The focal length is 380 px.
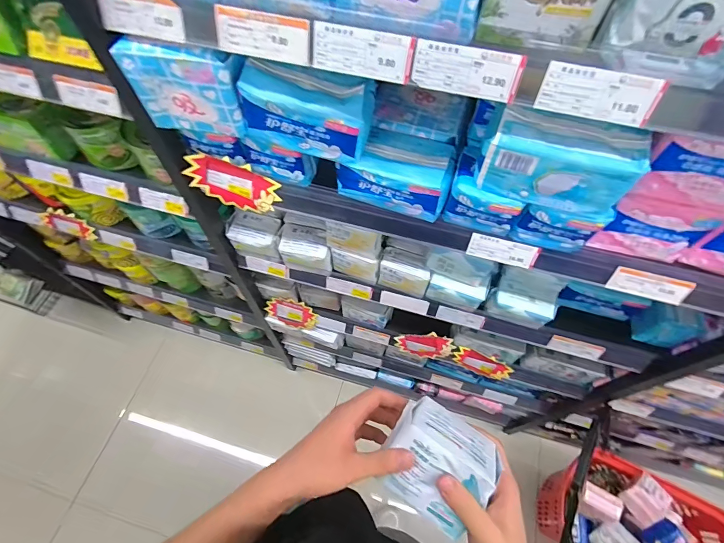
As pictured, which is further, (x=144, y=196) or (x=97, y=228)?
(x=97, y=228)

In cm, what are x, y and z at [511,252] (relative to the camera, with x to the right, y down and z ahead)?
(21.8, -2.7, 54.7)

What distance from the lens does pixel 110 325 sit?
1679mm

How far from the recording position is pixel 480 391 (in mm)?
1182

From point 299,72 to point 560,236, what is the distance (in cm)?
39.3

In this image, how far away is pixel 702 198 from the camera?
428 millimetres

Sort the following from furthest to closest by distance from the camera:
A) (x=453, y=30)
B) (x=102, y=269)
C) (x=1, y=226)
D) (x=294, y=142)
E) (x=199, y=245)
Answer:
(x=102, y=269)
(x=1, y=226)
(x=199, y=245)
(x=294, y=142)
(x=453, y=30)

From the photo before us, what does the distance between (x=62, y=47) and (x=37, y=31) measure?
5.3cm

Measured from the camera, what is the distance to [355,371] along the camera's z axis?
143.0 centimetres

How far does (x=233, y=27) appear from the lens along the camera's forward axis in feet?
1.220

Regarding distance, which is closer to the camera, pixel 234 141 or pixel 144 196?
pixel 234 141

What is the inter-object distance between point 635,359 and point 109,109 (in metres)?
1.005

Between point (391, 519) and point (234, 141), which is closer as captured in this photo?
point (234, 141)

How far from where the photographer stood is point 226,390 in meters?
2.110

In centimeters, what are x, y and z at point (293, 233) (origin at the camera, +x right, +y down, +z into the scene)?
(-13.8, -7.7, 75.6)

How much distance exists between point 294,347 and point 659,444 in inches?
47.70

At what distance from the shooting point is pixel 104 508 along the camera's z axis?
150.1cm

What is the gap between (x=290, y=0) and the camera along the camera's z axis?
1.163 ft

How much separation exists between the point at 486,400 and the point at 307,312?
0.689m

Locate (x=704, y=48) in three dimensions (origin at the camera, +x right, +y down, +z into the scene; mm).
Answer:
(265, -172, 290)

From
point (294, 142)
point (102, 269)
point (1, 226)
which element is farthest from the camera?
point (102, 269)

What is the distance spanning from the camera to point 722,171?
39.8cm

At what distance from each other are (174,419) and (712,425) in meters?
2.208
